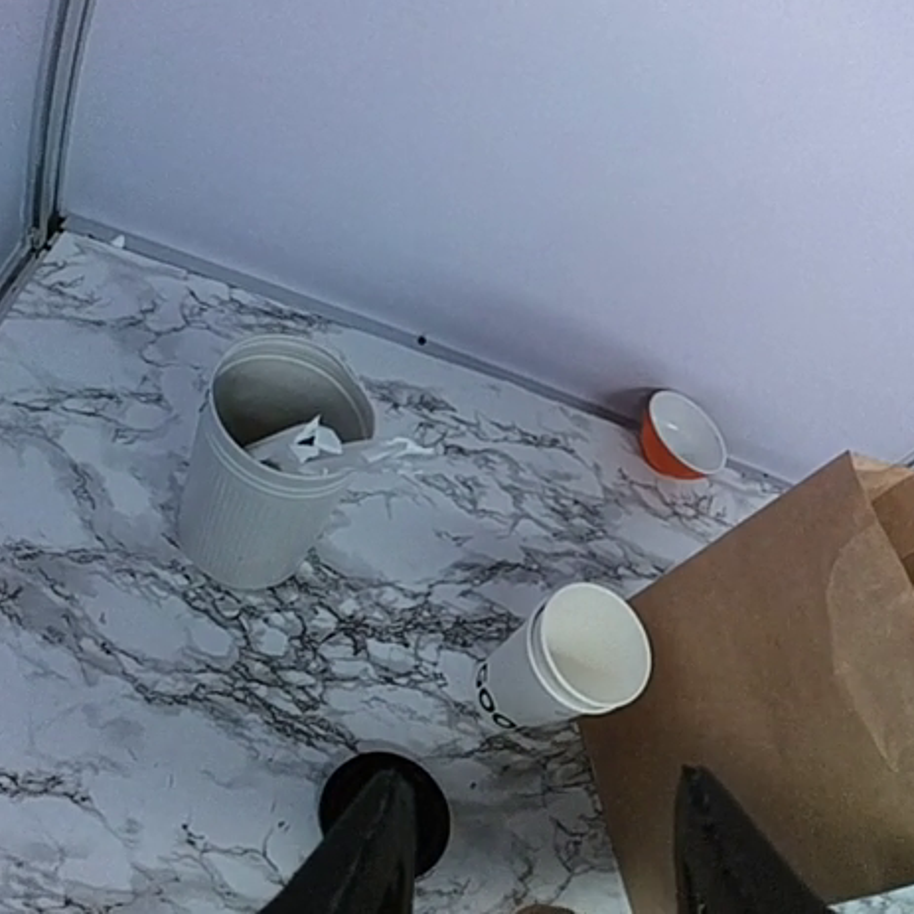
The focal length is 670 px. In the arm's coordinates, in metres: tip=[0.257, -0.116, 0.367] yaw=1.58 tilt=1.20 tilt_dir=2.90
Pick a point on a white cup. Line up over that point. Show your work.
White cup: at (579, 658)
Going straight down, the gripper lands at: (233, 861)
Gap right in the image ≈ 0.181 m
Gap up in the image ≈ 0.147 m
Image right, in the arm's axes = (cos(yaw), sin(yaw)) = (cos(1.58), sin(1.58)) = (-0.009, 1.000)
Image up, in the arm's axes = (-sin(yaw), cos(yaw)) = (-1.000, -0.009)
Move = gap right · image right + gap up · image up = 0.181 · (-0.009, 1.000) + 0.147 · (-1.000, -0.009) = (-0.149, 0.180) m
Goal = tip + move = (0.257, -0.116) + (-0.149, 0.180) = (0.108, 0.064) m
Distance to move = √((-0.149)² + 0.180²) = 0.234 m
Lined up before moving (within 0.02 m)? 0.234 ≥ 0.02, so no
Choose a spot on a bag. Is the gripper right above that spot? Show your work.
Bag: at (816, 682)
Going straight down, the gripper lands at: (233, 861)
Gap right in the image ≈ 0.275 m
Gap up in the image ≈ 0.104 m
Image right, in the arm's axes = (cos(yaw), sin(yaw)) = (cos(1.58), sin(1.58)) = (-0.009, 1.000)
Image up, in the arm's axes = (-sin(yaw), cos(yaw)) = (-1.000, -0.009)
Move = gap right · image right + gap up · image up = 0.275 · (-0.009, 1.000) + 0.104 · (-1.000, -0.009) = (-0.106, 0.274) m
Goal = tip + move = (0.257, -0.116) + (-0.106, 0.274) = (0.151, 0.158) m
Distance to move = √((-0.106)² + 0.274²) = 0.294 m
Lined up (within 0.02 m)? 0.294 ≥ 0.02, so no
